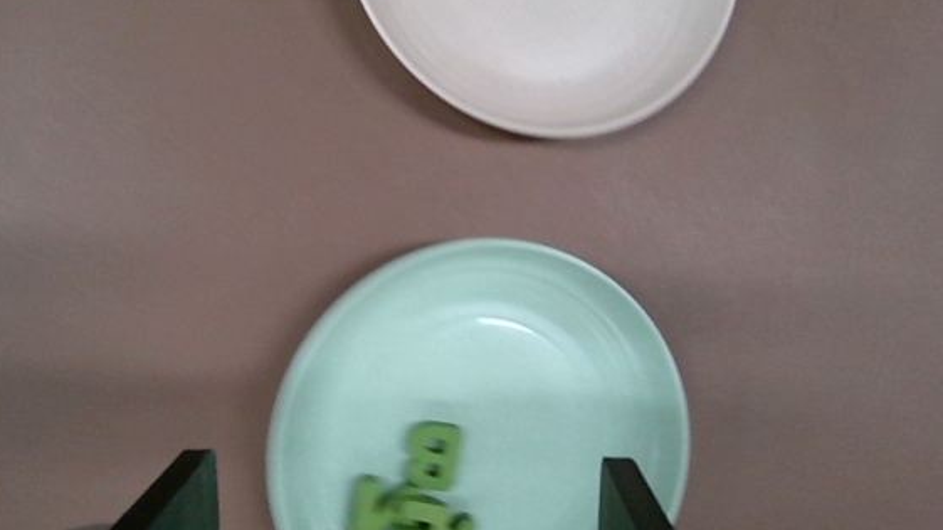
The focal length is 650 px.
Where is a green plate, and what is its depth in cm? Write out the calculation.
Position in the image: (503, 339)
Opposite edges: (269, 438), (688, 438)
Size in the image = 688 − 269 = 419 px
Real size ≈ 19.7 cm
Distance from the camera = focal length × real size ÷ size in the image = 650 × 19.7 ÷ 419 = 30.6 cm
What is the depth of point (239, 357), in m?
0.296
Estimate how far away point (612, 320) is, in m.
0.313
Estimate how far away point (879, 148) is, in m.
0.360
